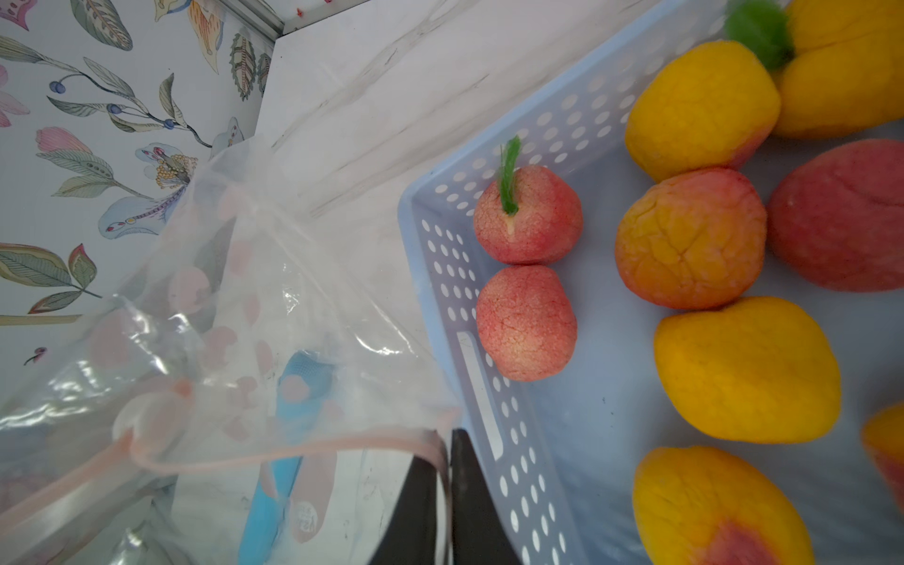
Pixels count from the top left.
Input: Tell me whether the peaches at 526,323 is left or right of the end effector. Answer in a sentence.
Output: To center on the peaches at 526,323, the arm must translate right.
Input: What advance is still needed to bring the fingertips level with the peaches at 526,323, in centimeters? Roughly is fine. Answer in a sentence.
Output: Along where the gripper points, the separation between its tips and the peaches at 526,323 is 8cm.
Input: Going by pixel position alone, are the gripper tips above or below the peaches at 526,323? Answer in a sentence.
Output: The gripper tips appear below the peaches at 526,323 in the photo.
